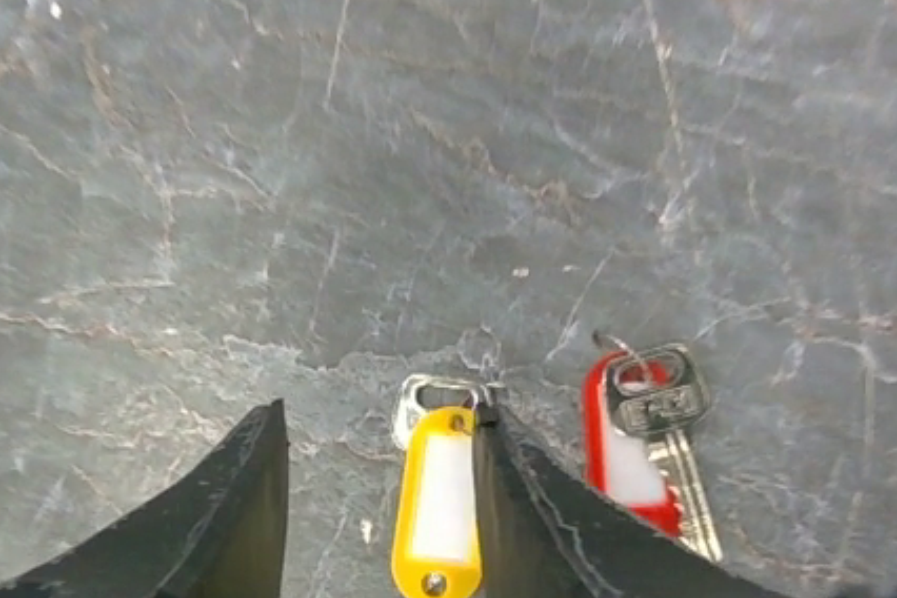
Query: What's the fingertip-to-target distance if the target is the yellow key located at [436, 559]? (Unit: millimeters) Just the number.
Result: 75
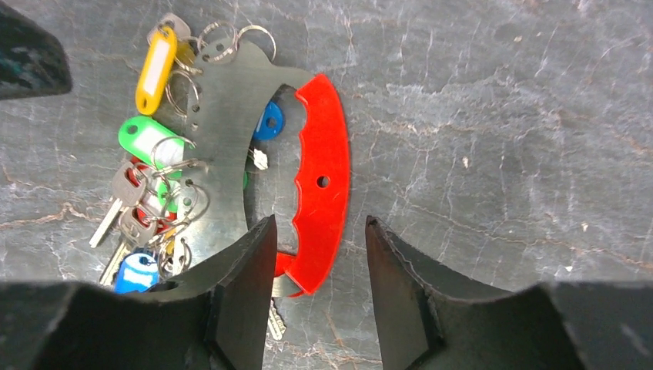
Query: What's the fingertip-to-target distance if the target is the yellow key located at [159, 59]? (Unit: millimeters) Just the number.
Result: 123
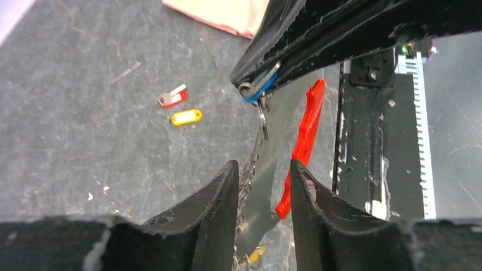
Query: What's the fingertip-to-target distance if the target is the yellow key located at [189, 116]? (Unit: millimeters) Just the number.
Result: 324
